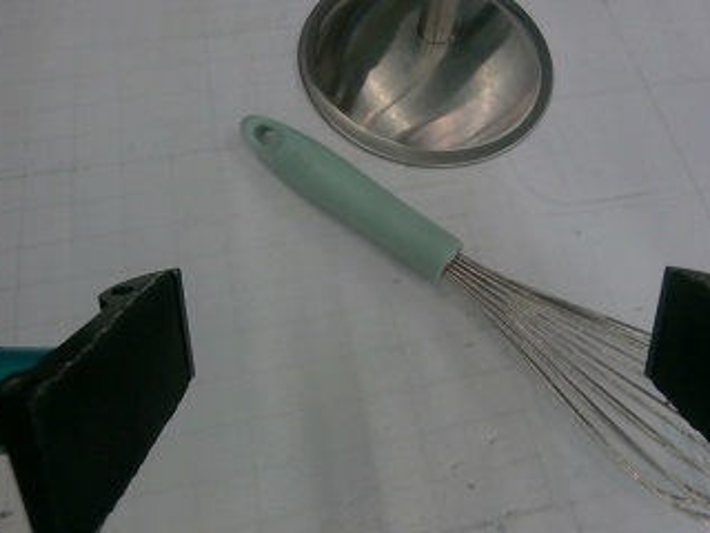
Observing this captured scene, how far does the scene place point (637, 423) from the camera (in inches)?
8.34

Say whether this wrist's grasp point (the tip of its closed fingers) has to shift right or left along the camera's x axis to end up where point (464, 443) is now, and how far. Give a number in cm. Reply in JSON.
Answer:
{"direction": "right", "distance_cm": 3.6}

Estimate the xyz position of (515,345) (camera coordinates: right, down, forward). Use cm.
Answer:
(7.5, 3.7, 22.3)

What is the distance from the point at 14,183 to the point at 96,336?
8.78 inches

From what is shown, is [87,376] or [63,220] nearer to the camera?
[87,376]

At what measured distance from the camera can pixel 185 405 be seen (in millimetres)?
204

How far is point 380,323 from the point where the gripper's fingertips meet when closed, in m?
0.113

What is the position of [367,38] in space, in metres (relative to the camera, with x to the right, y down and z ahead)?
(0.007, -0.130, 0.274)

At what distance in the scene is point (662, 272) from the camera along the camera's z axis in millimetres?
241

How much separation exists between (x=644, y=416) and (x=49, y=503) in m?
0.232

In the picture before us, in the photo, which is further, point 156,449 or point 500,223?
point 500,223

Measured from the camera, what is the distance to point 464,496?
0.655 feet

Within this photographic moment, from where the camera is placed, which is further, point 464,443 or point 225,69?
point 225,69

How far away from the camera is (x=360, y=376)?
21.5cm

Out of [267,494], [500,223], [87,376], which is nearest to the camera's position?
[87,376]

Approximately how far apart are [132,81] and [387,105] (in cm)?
14.0

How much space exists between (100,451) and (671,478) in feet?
0.761

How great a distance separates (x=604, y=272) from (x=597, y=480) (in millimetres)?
99

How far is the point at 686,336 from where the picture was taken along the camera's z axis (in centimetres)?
8.3

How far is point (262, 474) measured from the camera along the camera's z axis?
0.198 metres

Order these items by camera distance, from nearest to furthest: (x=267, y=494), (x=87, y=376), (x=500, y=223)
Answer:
(x=87, y=376), (x=267, y=494), (x=500, y=223)

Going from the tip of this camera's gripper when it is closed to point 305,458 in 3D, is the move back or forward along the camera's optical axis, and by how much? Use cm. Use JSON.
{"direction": "forward", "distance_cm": 8.9}

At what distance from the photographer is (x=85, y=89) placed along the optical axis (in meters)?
0.261

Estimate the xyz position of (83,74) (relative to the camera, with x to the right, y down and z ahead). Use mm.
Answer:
(-148, -105, 265)

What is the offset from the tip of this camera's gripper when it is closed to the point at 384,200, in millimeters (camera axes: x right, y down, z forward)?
(3, -38, 109)

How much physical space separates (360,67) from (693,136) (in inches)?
7.69

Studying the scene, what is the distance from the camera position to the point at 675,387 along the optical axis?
8.7 cm
